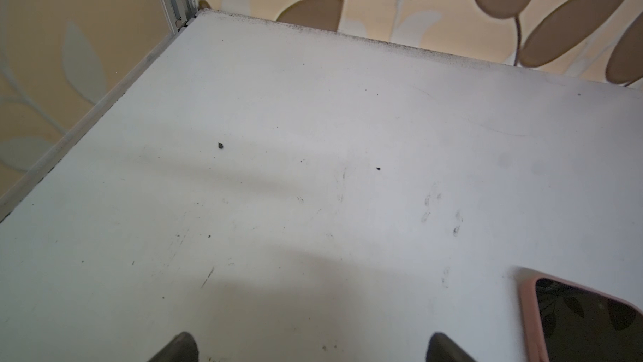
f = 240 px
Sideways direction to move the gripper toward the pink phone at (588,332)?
right

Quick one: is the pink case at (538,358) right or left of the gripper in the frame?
right

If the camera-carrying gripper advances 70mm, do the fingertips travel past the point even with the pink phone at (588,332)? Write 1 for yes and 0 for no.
1

